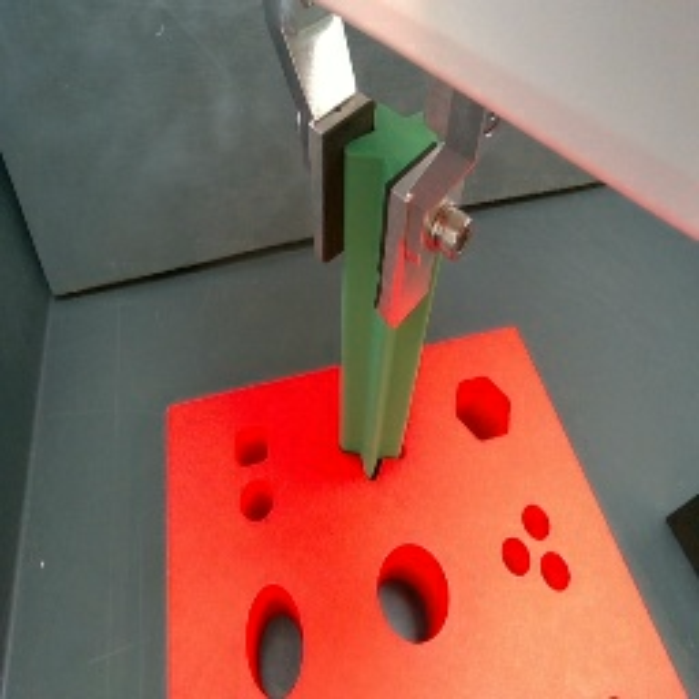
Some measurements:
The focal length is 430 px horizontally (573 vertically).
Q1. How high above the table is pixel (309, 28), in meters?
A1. Its height is 0.215m.

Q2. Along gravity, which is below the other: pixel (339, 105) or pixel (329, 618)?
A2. It's pixel (329, 618).

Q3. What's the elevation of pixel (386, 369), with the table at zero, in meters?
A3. It's 0.124m up.

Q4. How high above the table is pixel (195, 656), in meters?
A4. It's 0.049m up.

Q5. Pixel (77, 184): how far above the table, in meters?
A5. Its height is 0.052m.

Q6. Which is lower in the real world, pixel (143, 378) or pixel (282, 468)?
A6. Pixel (143, 378) is lower.

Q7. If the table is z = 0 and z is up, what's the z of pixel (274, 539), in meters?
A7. Its height is 0.049m.

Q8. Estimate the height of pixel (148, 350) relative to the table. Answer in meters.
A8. Its height is 0.000m.

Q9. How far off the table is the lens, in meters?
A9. It's 0.271m up.

